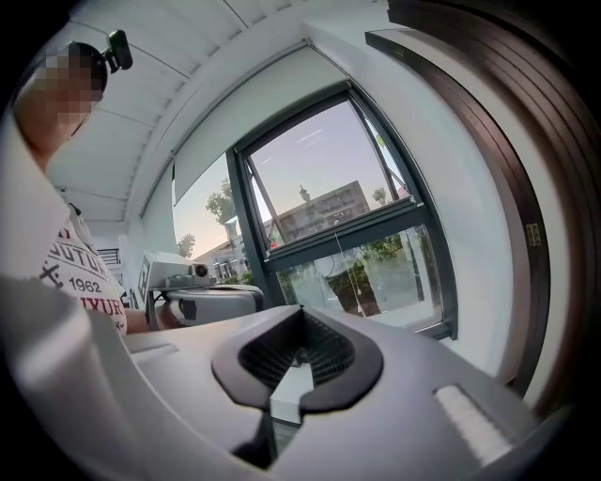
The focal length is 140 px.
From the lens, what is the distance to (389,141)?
52.7cm

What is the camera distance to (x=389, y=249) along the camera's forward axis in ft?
2.211

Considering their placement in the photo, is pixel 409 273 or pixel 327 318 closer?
pixel 327 318

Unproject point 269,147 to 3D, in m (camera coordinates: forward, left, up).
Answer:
(0.798, 0.221, 0.567)

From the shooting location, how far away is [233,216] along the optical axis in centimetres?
81.7

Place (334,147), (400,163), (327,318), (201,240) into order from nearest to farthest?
(327,318) → (400,163) → (334,147) → (201,240)

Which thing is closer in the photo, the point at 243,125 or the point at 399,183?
the point at 399,183

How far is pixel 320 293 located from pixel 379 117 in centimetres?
98.7

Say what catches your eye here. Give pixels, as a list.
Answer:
- cord (344,262)

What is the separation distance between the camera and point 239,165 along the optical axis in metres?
0.829

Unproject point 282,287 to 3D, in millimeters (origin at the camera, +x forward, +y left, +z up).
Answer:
(831, 138, -302)

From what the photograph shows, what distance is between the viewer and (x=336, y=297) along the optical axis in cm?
76.6

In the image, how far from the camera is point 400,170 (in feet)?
1.721

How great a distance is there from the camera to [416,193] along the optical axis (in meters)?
0.504

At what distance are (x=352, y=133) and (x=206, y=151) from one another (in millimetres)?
1073

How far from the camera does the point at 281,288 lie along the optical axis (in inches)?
32.45

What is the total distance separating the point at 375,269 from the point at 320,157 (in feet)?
2.166

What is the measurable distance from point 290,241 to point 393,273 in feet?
1.887
